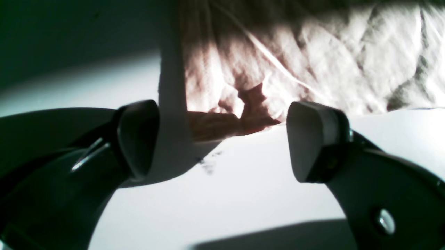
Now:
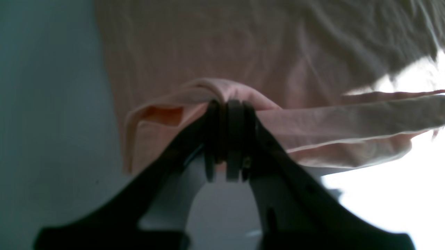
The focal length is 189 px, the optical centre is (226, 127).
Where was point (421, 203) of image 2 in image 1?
out of view
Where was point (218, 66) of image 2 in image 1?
out of view
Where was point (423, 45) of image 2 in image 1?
out of view
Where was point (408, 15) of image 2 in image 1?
out of view
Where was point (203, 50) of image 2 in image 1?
out of view
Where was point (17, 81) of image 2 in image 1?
out of view
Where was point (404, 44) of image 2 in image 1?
out of view
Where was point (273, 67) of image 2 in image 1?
out of view
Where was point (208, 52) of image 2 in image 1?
out of view
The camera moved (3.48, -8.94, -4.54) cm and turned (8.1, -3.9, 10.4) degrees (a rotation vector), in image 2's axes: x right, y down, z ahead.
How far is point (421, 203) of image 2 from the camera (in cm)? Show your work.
In image 1: out of view, so can't triangulate
Depth ≈ 17.9 cm
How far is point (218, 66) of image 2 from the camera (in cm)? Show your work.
In image 1: out of view, so can't triangulate
Depth ≈ 21.7 cm
